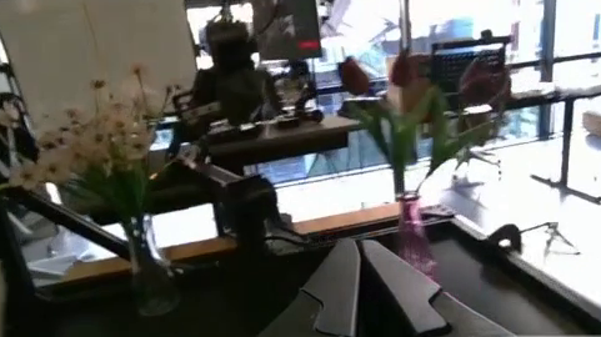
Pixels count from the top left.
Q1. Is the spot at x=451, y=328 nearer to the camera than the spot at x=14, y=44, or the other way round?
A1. The spot at x=451, y=328

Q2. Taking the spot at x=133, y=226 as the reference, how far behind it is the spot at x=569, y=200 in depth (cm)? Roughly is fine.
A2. Approximately 234cm

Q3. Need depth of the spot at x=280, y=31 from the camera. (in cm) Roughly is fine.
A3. Approximately 130cm

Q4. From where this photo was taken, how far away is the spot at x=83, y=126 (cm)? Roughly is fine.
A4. Approximately 51cm

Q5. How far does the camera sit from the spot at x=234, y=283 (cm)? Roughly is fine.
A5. Approximately 67cm

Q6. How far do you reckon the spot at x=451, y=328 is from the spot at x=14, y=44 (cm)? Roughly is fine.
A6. Approximately 379cm

